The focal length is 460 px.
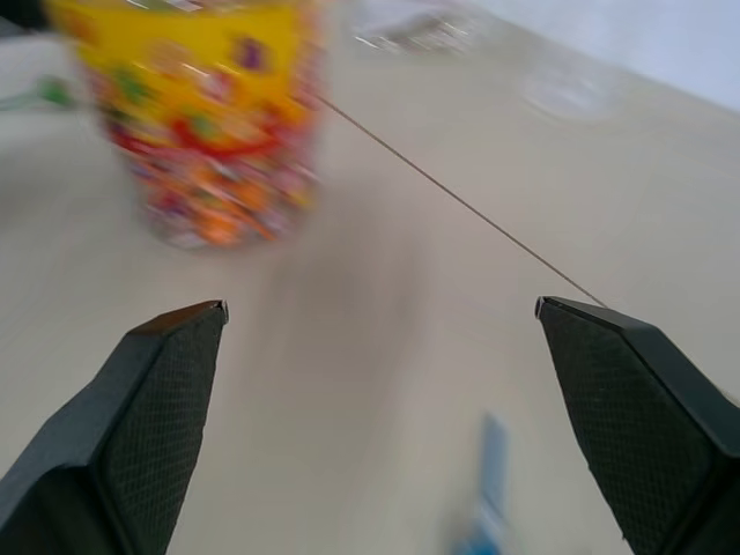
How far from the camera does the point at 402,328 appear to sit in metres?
0.256

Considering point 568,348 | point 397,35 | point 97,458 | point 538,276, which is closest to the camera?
point 97,458

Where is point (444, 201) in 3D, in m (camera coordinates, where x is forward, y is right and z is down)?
(0.339, 0.061, -0.055)

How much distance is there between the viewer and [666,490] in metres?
0.063

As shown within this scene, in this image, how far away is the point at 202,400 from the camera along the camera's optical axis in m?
0.086

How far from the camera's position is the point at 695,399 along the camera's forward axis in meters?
0.061

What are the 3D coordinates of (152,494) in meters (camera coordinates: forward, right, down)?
(0.065, -0.030, 0.032)

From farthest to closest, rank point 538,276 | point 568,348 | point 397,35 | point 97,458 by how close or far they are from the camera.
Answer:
point 397,35
point 538,276
point 568,348
point 97,458

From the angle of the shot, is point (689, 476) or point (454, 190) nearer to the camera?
point (689, 476)

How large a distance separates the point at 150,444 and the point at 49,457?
0.042 ft

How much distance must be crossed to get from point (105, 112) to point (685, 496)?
27.3 cm

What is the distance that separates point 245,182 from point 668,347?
241 millimetres

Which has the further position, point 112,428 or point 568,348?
point 568,348

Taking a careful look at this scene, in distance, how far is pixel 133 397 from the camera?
62 mm

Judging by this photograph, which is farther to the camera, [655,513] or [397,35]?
[397,35]

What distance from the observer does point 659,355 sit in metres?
0.068

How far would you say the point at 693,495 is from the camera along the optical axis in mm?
59

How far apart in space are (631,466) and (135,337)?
8.0 cm

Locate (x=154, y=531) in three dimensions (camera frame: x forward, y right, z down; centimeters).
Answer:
(6.5, -3.0, 3.7)

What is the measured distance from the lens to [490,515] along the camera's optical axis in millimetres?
175

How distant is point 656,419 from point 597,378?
15 millimetres

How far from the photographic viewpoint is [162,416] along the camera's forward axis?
0.069 metres
